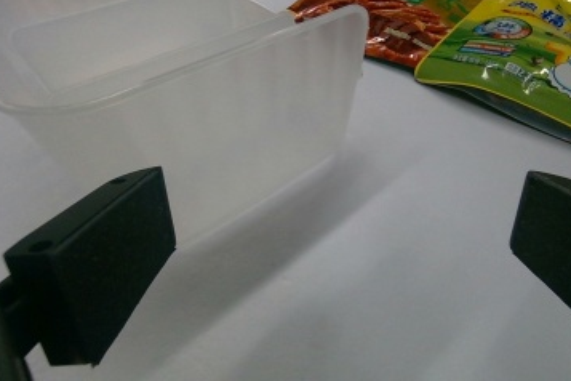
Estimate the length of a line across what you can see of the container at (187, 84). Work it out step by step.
Real size ≈ 13.9 cm
Opposite edges: (18, 119), (347, 119)
Size in pixels = 347 - 18 = 329 px
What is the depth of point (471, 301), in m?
0.154
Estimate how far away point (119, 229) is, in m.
0.070
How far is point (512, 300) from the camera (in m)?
0.154
